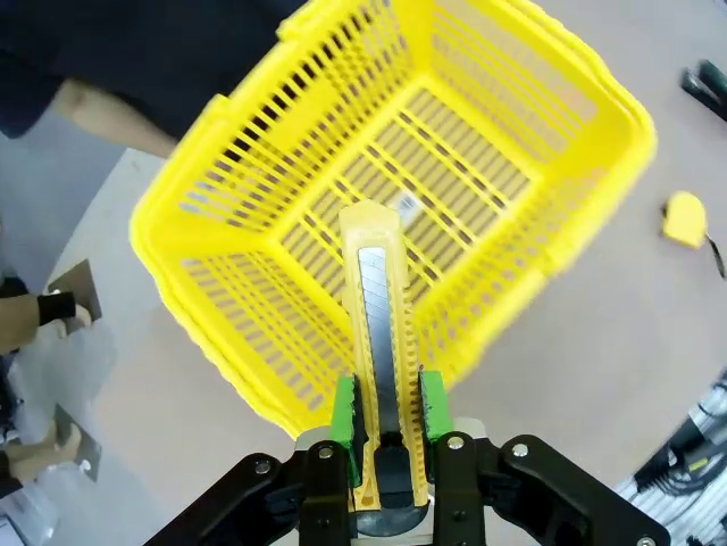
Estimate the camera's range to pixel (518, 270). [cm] ~27.4 centimetres
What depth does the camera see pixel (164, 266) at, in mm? ~307 millimetres
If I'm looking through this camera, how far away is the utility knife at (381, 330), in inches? ~5.4 inches
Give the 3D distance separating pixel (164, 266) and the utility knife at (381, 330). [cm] ~23.9 centimetres
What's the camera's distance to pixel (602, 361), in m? ~0.413 metres
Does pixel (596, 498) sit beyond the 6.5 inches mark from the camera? no
